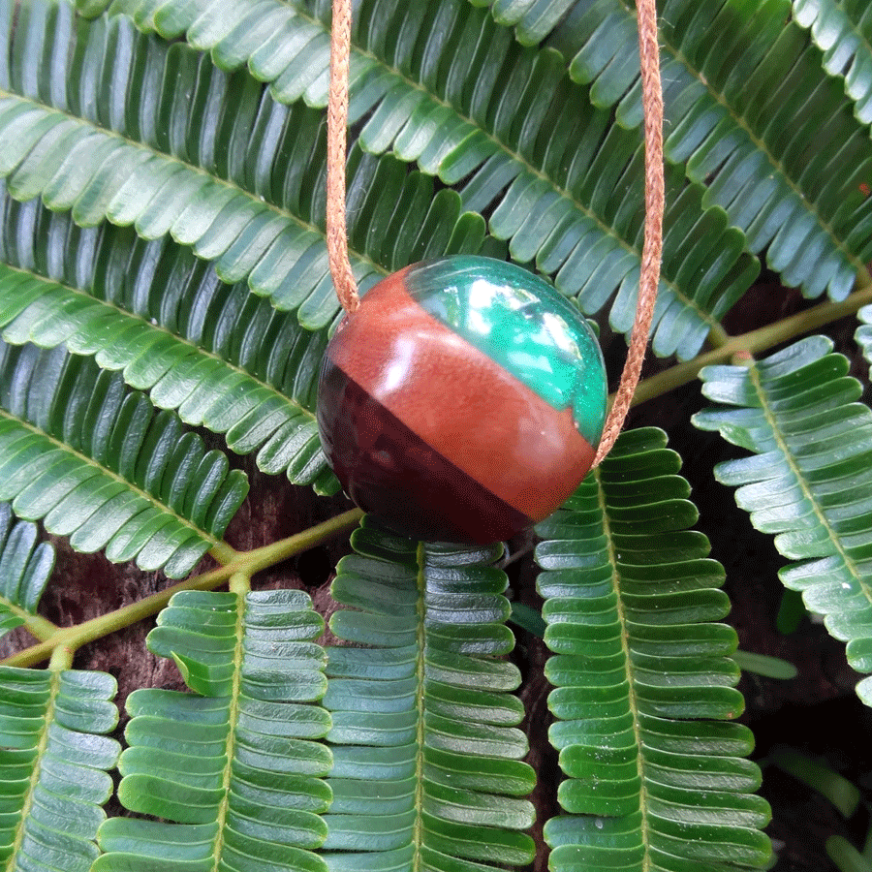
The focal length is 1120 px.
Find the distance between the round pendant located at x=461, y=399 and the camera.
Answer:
Roughly 8.2 centimeters.
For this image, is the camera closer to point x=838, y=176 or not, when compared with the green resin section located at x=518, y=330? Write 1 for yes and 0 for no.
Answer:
0
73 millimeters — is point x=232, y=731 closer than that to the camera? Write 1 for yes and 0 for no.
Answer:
0
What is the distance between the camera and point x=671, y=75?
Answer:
Roughly 10.6 centimeters.
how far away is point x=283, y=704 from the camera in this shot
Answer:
Roughly 9.6 centimeters.
